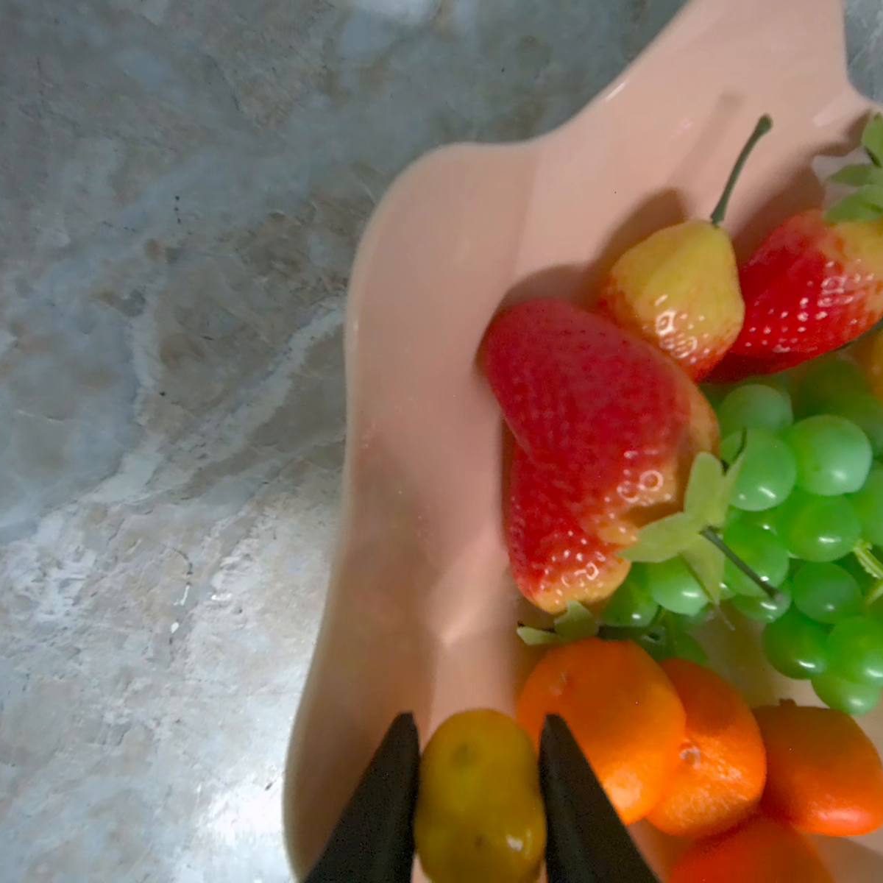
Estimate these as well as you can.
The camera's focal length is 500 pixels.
So if the fruit bowl located at (417,383) were to go to where the tangerines located at (603,718) is, what's that move in the camera's left/right, up/down and forward/back? I need it in mm. No need to be exact. Positive means right and up and forward.

(+41, -70, +17)

Tell me whether the fruit bowl located at (417,383) needs to go down or up in the image to reach the little kumquat located at (480,795).

down

compared to the tangerines located at (603,718), is the little kumquat located at (480,795) farther from or closer to the camera?

closer

